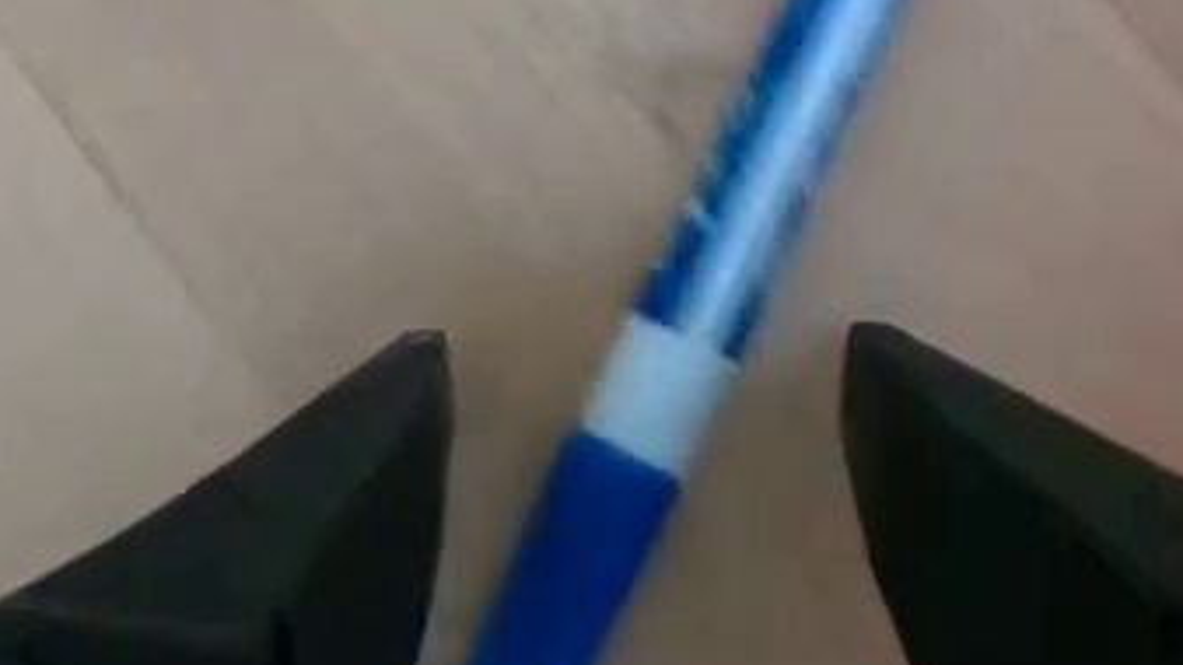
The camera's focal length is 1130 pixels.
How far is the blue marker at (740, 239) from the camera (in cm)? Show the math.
True size ≈ 1.1 cm
Opposite edges: (682, 212), (787, 261)
Apparent size = sqrt((787 - 682)^2 + (261 - 212)^2) = 116 px
Distance = focal length * true size / apparent size = 1130 * 1.1 / 116 = 10.7 cm
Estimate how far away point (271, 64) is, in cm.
11.4
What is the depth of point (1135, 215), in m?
0.12
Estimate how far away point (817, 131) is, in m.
0.11
